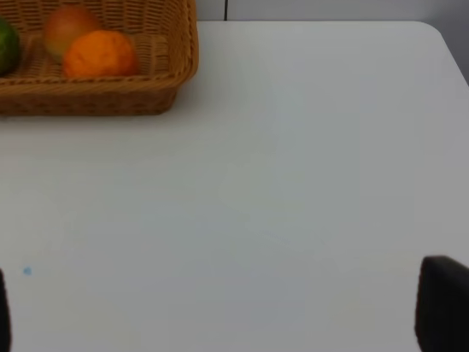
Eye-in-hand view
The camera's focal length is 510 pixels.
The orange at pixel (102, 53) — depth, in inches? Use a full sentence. The orange at pixel (102, 53) lies at roughly 19.5 in from the camera.
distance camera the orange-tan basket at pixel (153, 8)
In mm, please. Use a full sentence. Along the camera's viewing axis, the orange-tan basket at pixel (153, 8) is 610 mm out.
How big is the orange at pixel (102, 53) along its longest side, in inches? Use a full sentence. The longest visible dimension of the orange at pixel (102, 53) is 2.7 in.
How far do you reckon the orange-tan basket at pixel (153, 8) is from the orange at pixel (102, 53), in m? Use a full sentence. The estimated distance from the orange at pixel (102, 53) to the orange-tan basket at pixel (153, 8) is 0.143 m.
